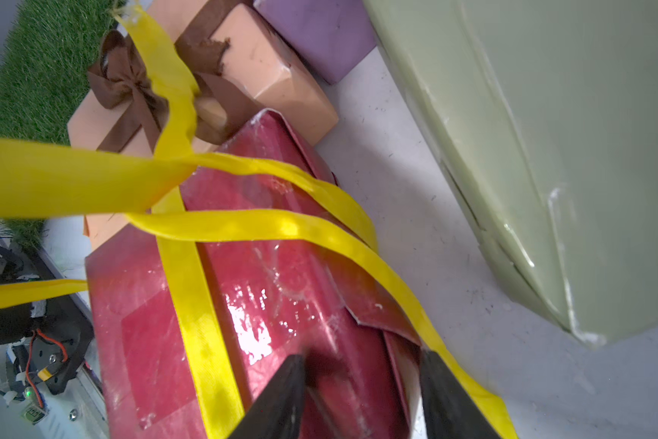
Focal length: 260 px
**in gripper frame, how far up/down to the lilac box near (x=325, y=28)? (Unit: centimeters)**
11.5 centimetres up.

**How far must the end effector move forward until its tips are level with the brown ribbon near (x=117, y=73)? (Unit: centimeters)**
11.8 centimetres.

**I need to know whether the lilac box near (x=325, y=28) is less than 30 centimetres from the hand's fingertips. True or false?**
True.

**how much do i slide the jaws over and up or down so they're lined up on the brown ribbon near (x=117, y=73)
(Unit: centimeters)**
15.4 centimetres left; 9.4 centimetres up.

